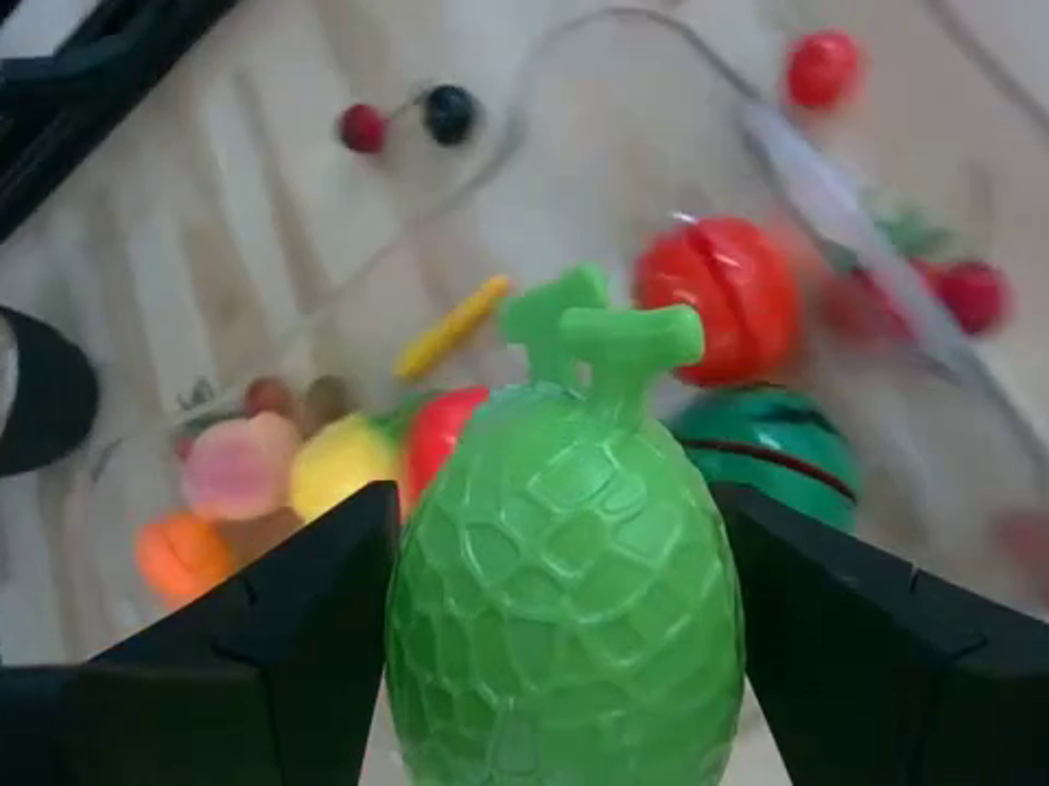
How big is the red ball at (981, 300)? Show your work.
Actual size ≈ 2.1 cm
Edges: (957, 264), (997, 324)
Apparent size = √((997 − 957)² + (324 − 264)²) = 72 px
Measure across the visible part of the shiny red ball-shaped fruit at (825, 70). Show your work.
Actual size ≈ 2.4 cm
Edges: (787, 70), (864, 70)
Apparent size = 864 − 787 = 77 px
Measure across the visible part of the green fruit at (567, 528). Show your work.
Actual size ≈ 3.8 cm
Edges: (407, 528), (722, 528)
Apparent size = 722 − 407 = 315 px
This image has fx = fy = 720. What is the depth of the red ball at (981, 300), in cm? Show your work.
Distance = focal length × actual size ÷ apparent size = 720 × 2.1 ÷ 72 = 21.0 cm
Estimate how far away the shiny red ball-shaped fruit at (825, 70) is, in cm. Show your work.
Distance = focal length × actual size ÷ apparent size = 720 × 2.4 ÷ 77 = 22.4 cm
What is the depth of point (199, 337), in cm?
39.4
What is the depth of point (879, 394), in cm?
22.9
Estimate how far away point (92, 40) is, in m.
0.448
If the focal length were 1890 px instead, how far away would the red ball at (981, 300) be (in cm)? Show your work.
Distance = focal length × actual size ÷ apparent size = 1890 × 2.1 ÷ 72 = 55.1 cm
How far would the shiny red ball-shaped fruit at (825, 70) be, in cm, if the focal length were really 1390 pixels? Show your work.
Distance = focal length × actual size ÷ apparent size = 1390 × 2.4 ÷ 77 = 43.3 cm
